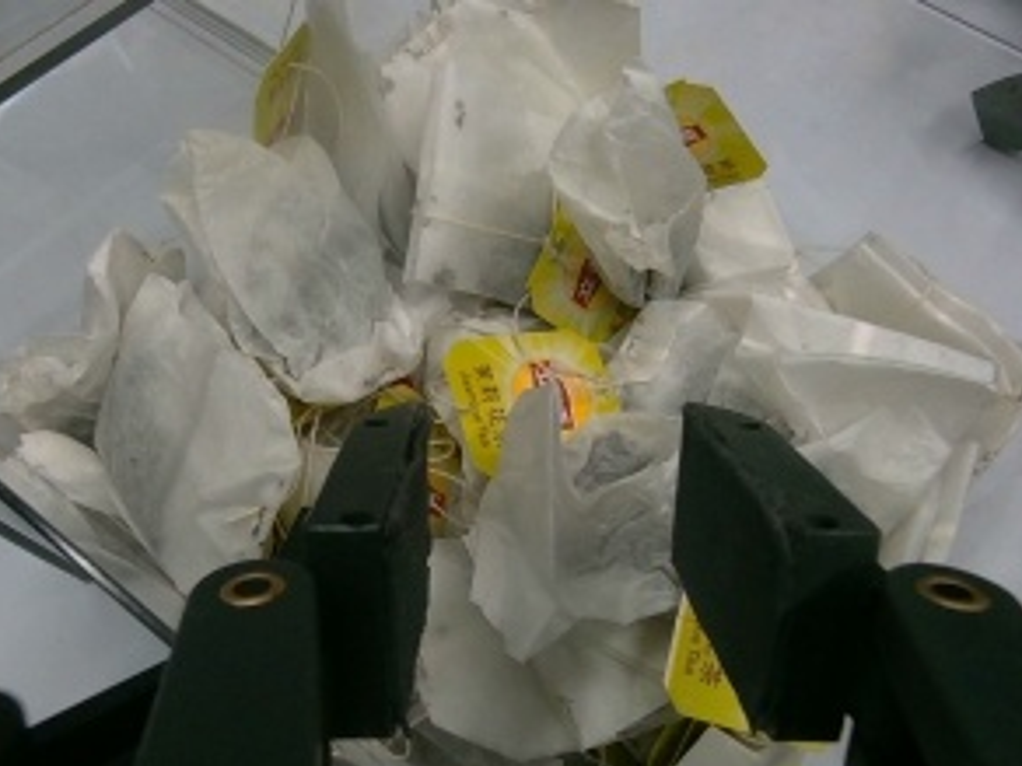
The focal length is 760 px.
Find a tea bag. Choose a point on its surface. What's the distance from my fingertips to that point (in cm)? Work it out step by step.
Where the fingertips would meet: at (544, 470), depth ≈ 11.4 cm
Tea bag: at (624, 173), depth ≈ 12.7 cm
Forward = object depth - fingertip depth = 12.7 - 11.4 = 1.3 cm
Right of the fingertips ≈ 1.5 cm
Down from the fingertips ≈ -4.9 cm
Total distance = √(forward² + right² + down²) = √(1.3² + 1.5² + (-4.9)²) = 5.3 cm
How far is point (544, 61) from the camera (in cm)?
15.6
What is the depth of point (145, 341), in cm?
13.7
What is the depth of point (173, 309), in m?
0.139
